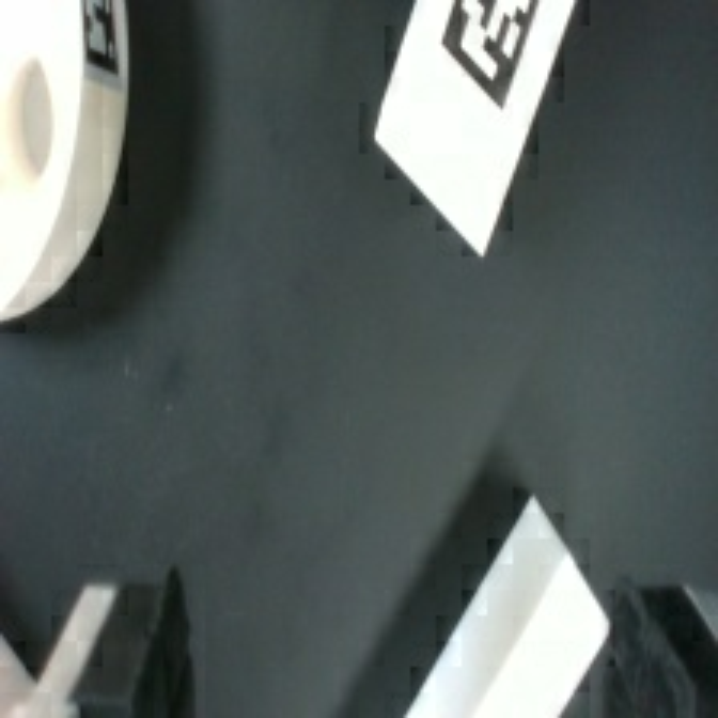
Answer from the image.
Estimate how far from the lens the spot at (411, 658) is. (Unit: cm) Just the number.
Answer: 18.9
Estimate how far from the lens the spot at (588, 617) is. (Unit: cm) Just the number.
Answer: 15.8
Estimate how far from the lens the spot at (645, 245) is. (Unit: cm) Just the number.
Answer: 17.8
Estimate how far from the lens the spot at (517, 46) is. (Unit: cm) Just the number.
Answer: 13.5
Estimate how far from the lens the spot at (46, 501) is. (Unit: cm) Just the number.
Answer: 17.6
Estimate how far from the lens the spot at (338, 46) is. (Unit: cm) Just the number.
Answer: 16.6
